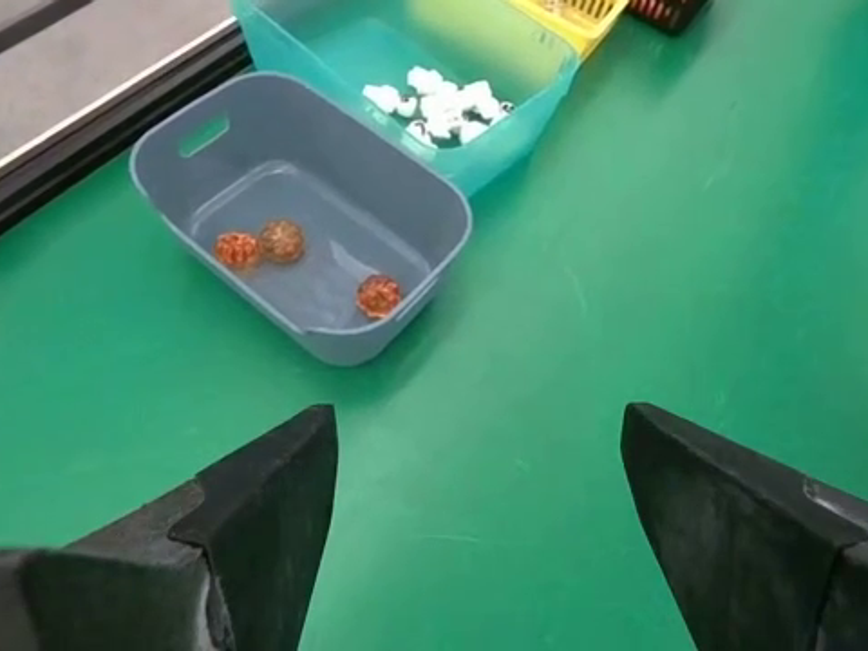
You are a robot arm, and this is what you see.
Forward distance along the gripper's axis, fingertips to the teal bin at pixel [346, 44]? 0.365 m.
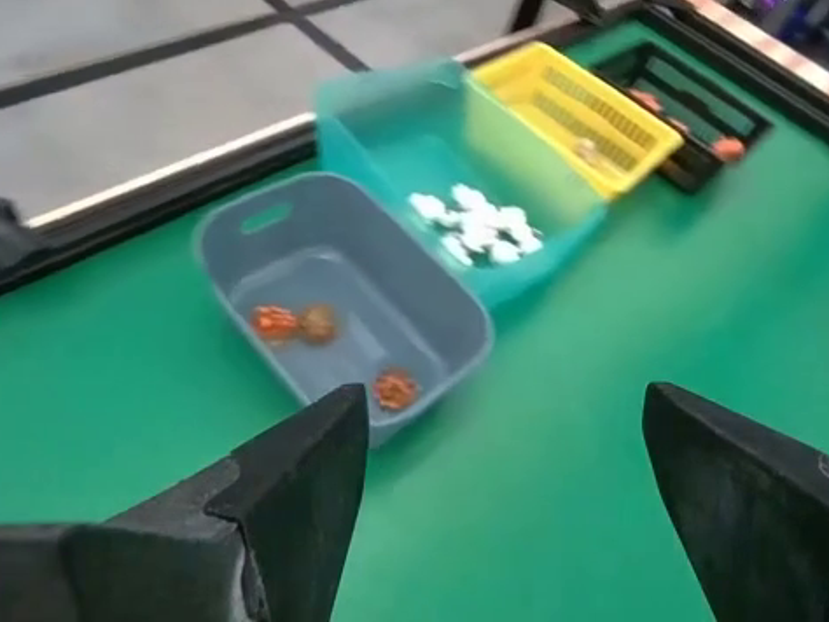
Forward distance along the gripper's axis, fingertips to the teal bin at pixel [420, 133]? 0.399 m.
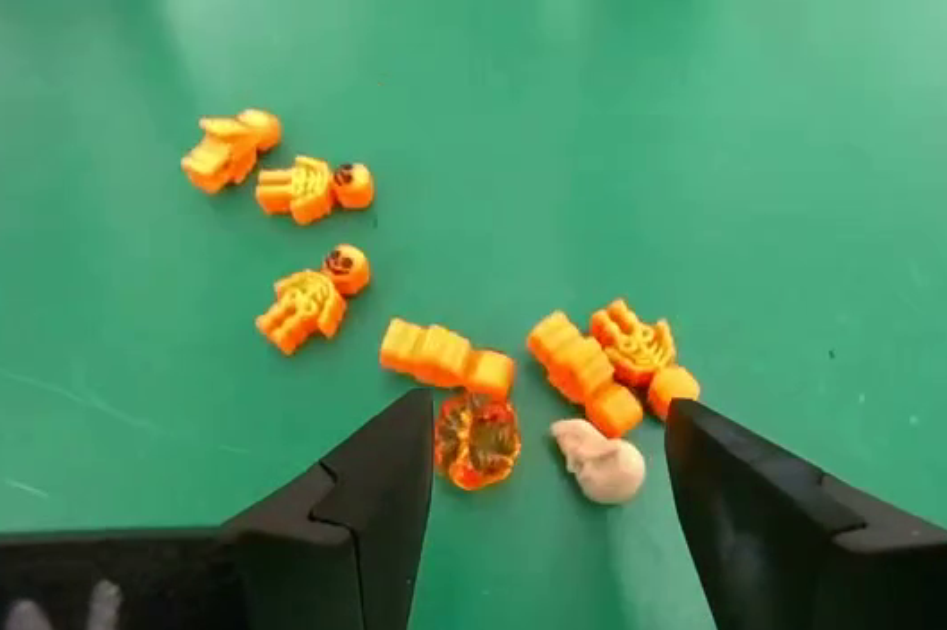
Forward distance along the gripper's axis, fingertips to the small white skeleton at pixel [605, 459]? 0.024 m.
